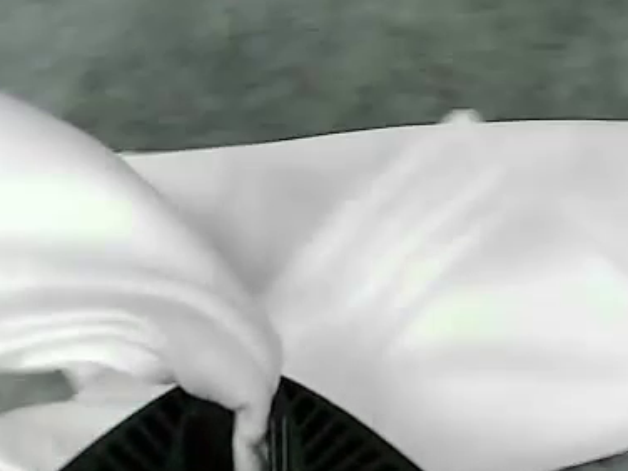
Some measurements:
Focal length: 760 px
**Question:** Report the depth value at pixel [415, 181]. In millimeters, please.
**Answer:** 201 mm

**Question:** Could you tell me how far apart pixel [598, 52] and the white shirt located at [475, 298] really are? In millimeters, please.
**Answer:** 94 mm

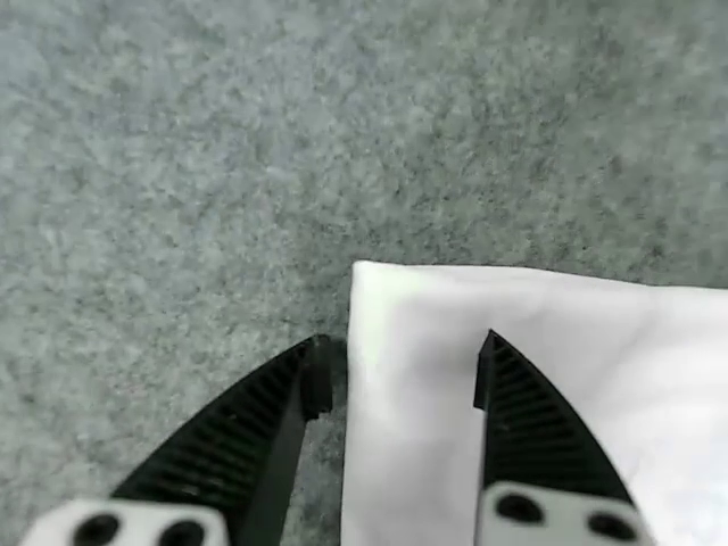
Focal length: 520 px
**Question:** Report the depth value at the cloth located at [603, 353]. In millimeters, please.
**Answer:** 141 mm

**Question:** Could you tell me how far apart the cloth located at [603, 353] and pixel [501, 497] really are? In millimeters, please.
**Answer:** 80 mm

